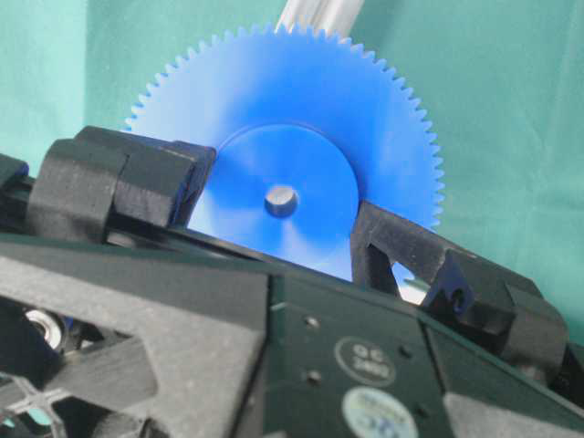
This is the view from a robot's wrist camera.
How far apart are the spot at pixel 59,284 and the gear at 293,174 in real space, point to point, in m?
0.092 meters.

